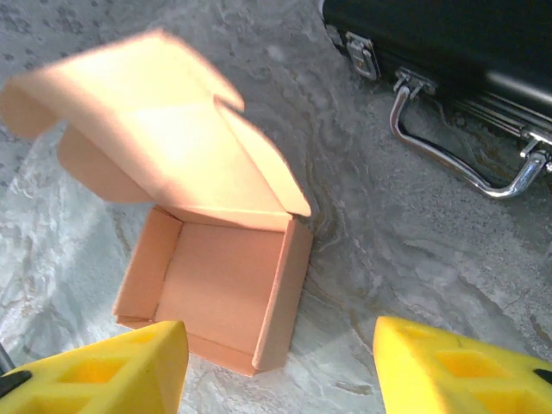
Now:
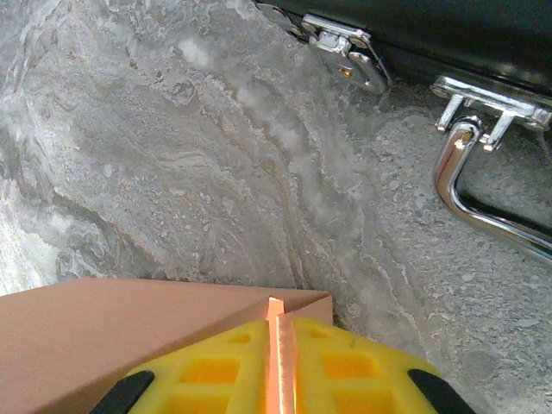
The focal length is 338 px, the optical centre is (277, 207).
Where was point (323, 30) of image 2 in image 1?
[354, 39]
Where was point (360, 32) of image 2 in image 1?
[369, 41]
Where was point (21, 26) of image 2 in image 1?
[150, 20]
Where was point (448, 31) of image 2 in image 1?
[399, 41]
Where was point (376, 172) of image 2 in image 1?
[364, 121]
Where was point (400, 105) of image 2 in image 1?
[383, 91]
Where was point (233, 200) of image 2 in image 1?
[279, 131]
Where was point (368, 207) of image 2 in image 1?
[356, 137]
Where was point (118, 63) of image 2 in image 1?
[221, 51]
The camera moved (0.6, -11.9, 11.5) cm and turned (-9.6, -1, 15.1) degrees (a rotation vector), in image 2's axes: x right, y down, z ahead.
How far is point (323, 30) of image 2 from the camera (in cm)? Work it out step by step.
In image 1: (354, 39)
Lens distortion: small
With the camera's turn undone = (354, 39) rotated by (9.6, 1, -15.1) degrees = (309, -57)
Shift in y = -57 - 30 = -87 px
Pixels from centre = -57 - 207 = -264 px
Depth = (focal length · move down - pixels from centre · move ahead) / shift = (338 · (-11.9) - (-264) · 11.5) / (-87) = (-4022.2 - (-3036)) / (-87) = -986.2 / (-87) = 11.3 cm
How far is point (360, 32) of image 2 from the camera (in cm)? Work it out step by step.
In image 1: (369, 41)
Lens distortion: small
With the camera's turn undone = (369, 41) rotated by (9.6, 1, -15.1) degrees = (326, -59)
Shift in y = -59 - 32 = -91 px
Pixels from centre = -59 - 207 = -266 px
Depth = (focal length · move down - pixels from centre · move ahead) / shift = (338 · (-11.9) - (-266) · 11.5) / (-91) = (-4022.2 - (-3059)) / (-91) = -963.2 / (-91) = 10.6 cm
